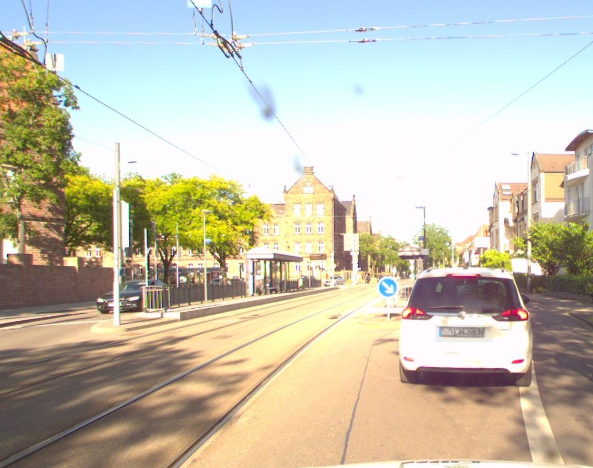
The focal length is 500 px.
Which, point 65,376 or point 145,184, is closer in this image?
point 65,376

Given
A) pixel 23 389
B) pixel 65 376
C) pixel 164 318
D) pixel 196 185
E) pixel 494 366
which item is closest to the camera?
pixel 494 366

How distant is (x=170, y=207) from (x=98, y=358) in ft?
174

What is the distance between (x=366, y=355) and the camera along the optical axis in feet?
30.2

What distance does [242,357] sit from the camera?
9.96 m

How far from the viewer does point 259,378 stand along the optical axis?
7.76m

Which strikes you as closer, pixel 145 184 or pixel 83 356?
pixel 83 356

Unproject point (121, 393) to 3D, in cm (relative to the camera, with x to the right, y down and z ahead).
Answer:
(-221, 213, 747)

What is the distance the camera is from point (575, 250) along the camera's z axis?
81.6 ft

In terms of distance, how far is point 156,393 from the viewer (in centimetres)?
731

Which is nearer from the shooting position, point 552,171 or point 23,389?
point 23,389

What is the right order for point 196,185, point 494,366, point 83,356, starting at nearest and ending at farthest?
point 494,366 → point 83,356 → point 196,185

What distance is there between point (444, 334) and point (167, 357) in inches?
250

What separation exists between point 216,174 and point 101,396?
55922mm

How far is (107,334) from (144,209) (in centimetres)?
4374

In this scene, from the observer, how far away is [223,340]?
1293 centimetres

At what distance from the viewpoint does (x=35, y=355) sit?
12019 millimetres

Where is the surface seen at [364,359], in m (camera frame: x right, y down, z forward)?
(1.26, 2.23, 8.90)

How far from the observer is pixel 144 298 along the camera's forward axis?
19.8 m

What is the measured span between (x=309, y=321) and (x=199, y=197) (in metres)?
44.1

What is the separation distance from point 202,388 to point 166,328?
9966mm

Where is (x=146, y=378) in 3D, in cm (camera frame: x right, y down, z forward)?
(-215, 221, 845)

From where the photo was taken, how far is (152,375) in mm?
8579
